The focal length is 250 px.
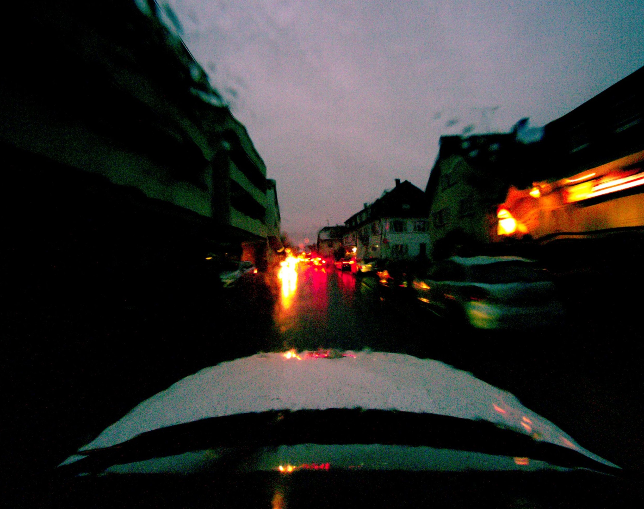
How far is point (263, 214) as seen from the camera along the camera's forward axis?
25489 mm

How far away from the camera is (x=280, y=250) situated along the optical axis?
64.4 metres

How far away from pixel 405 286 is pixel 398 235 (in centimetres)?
2991

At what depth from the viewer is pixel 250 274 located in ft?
49.5

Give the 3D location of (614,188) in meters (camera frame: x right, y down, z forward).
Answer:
(9.07, -2.02, 7.81)

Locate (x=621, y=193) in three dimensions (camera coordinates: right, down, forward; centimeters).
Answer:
(921, -184, 775)

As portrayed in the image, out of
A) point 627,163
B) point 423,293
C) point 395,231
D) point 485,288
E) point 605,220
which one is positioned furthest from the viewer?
point 395,231

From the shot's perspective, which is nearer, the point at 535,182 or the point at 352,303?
the point at 352,303

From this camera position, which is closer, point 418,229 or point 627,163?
point 627,163

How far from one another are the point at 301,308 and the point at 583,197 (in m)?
10.4

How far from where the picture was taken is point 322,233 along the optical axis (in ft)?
234

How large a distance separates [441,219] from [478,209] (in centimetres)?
638

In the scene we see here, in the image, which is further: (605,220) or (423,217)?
(423,217)

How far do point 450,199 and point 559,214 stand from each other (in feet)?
24.8

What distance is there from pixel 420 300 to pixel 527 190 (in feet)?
25.4

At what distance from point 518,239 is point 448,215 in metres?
7.75

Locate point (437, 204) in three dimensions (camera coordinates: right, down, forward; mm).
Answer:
(9854, -4250, 21620)

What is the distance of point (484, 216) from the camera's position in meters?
15.0

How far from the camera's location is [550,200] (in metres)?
10.3

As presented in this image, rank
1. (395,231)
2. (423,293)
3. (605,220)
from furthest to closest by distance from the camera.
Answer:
(395,231)
(605,220)
(423,293)

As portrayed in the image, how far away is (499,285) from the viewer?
3947 mm

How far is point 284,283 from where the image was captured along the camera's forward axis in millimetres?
64442

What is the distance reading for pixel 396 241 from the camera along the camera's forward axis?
3733cm
